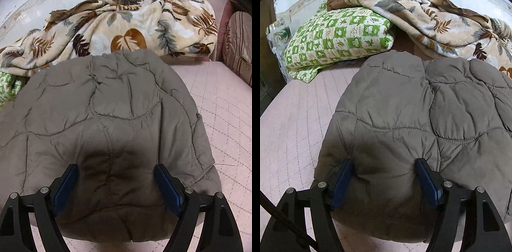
At what distance from the camera does point <104, 193> appear? Use cm. Just the number.
Answer:
9.1
What is the depth value of point <143, 132>? Use cm. Just the number.
Answer:
11.6
Please tell me whether point <86, 223> or point <165, 139> is farther from the camera.
Answer:
point <165, 139>
the depth at point <177, 170>? Use cm. Just the number.
Answer:
9.9
Looking at this photo, what's the depth of point <42, 125>? Use cm. Just the number.
Answer:
11.7
